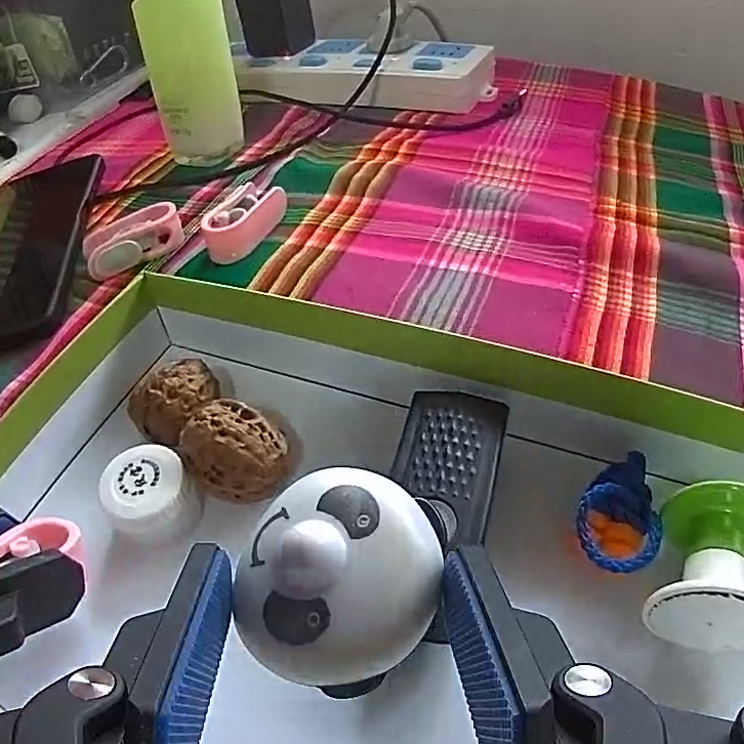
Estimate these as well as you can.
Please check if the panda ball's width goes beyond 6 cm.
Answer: No.
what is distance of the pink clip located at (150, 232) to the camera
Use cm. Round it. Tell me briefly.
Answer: In camera coordinates, the pink clip located at (150, 232) has a depth of 28 cm.
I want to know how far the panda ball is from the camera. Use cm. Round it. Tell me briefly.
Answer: The depth of the panda ball is 11 cm.
